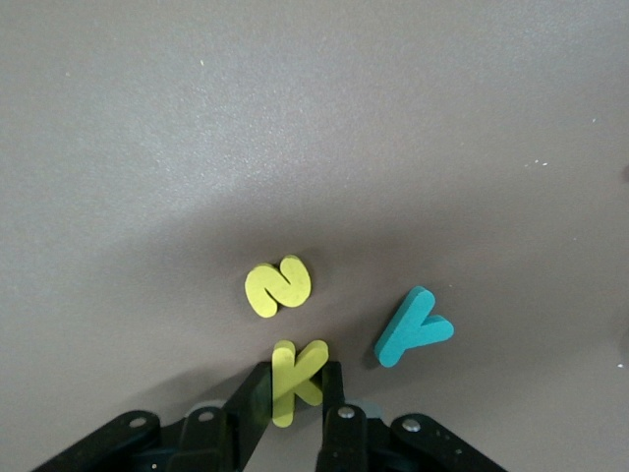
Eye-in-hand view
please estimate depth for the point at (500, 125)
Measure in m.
0.154
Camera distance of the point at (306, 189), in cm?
14.9
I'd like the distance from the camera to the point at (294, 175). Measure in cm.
14.8
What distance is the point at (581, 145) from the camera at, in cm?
15.9
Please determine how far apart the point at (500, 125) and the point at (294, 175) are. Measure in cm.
8.7
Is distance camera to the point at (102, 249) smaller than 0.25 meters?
Yes
